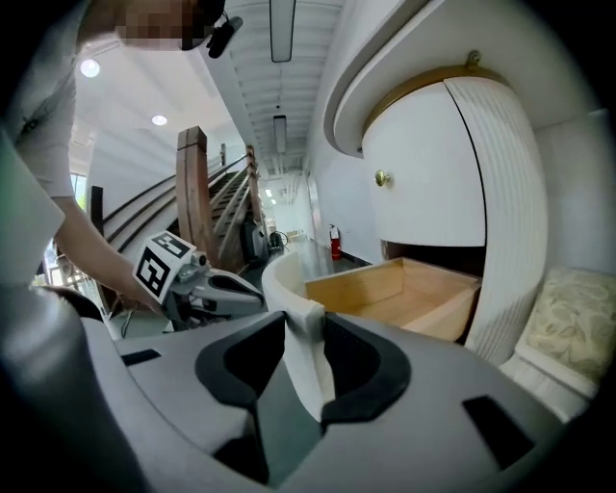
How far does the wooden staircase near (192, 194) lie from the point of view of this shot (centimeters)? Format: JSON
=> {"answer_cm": 71.1}
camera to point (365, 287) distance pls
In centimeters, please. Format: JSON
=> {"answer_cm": 33.0}
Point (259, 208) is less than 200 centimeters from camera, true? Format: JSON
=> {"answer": false}
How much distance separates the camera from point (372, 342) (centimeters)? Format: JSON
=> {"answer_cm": 6.4}
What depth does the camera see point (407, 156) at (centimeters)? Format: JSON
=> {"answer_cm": 16.4}
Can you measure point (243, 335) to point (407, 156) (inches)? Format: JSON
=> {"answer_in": 10.5}
